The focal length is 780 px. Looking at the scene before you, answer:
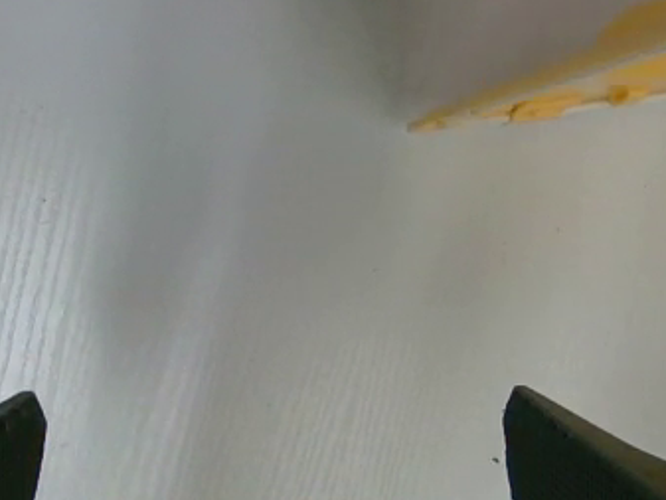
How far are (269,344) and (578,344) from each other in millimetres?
128

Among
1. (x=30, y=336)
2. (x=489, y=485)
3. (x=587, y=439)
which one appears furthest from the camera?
(x=489, y=485)

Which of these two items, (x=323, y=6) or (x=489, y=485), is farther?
(x=489, y=485)

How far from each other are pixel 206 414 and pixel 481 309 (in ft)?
0.38

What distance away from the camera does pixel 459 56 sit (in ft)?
1.01

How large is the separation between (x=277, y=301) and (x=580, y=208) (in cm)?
12.9

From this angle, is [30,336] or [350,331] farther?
[350,331]

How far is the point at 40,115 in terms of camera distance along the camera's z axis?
0.27 metres

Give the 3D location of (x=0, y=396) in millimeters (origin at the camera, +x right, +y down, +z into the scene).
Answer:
(-121, 53, 270)

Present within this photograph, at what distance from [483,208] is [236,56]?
0.11 m

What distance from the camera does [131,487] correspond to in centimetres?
28.2

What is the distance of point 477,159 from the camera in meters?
0.31

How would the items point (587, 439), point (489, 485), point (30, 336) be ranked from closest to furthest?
point (587, 439)
point (30, 336)
point (489, 485)

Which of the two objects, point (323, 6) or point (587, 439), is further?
point (323, 6)

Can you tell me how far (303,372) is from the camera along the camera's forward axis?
0.30 meters

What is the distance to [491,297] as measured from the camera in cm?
31.4

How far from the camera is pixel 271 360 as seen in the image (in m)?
0.29

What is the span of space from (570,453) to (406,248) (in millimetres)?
193

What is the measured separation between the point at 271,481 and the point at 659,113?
21.5 cm

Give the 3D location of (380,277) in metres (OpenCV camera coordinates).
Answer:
(0.018, 0.011, 0.303)

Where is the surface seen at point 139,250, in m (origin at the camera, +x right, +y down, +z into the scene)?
(-0.071, 0.000, 0.281)

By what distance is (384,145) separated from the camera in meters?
0.30

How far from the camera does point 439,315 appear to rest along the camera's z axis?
309 millimetres
